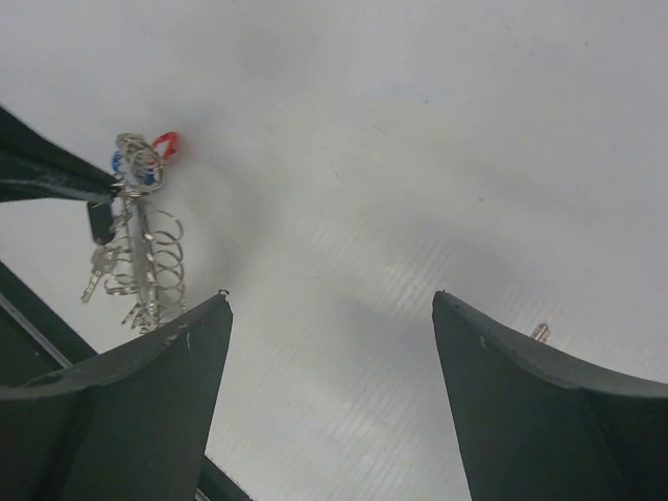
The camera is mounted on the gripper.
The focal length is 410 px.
<question>In a horizontally flipped copy of this photo, which side would the black strip at (x=216, y=485) be on compared with the small key at (x=102, y=260), left or right?</question>
<answer>Left.</answer>
<question>If you stood opposite the camera facing the lens, which side is the small key at (x=102, y=260) on, left or right?</question>
<answer>Right.</answer>
<question>With scissors working up from the picture's bottom, which of the black strip at (x=216, y=485) or the small key at (x=102, y=260) do they reach first?</question>
<answer>The black strip.</answer>
<question>Would the black strip at (x=216, y=485) be left of centre in a horizontally flipped copy of this image?</question>
<answer>No.</answer>
